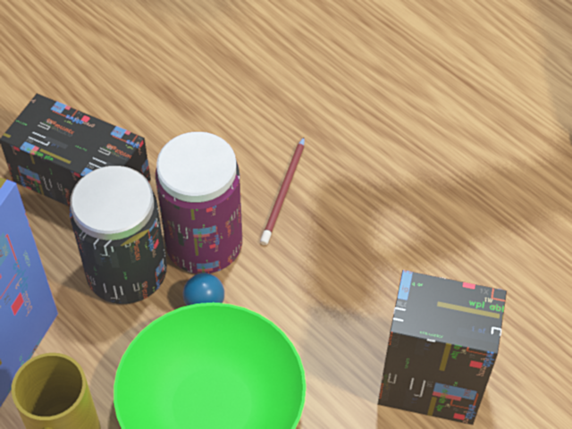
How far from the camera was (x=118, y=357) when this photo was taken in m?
1.159

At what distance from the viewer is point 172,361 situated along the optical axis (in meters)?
1.145

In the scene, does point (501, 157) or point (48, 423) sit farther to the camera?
point (501, 157)

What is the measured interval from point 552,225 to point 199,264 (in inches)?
15.17

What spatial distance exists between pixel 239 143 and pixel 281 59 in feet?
0.442

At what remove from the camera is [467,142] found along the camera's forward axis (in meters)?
1.313

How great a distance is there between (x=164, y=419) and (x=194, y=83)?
42.8 cm

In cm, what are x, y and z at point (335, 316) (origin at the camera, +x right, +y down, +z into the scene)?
(5.1, 10.5, 118.7)

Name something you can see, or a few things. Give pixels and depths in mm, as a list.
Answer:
- jar (199, 202): 1105 mm
- ball (203, 290): 1155 mm

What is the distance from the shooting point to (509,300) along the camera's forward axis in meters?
1.199

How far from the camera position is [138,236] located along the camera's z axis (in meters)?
1.099

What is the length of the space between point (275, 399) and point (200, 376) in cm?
8.0

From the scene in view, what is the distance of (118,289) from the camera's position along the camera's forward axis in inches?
45.69

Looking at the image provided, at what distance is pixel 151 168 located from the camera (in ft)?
4.232

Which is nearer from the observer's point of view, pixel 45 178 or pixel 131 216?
pixel 131 216

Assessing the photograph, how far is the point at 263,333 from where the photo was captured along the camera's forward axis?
1140mm

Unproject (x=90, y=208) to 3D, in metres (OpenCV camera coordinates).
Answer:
(-0.185, -0.006, 1.094)

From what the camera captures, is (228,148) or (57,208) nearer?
(228,148)
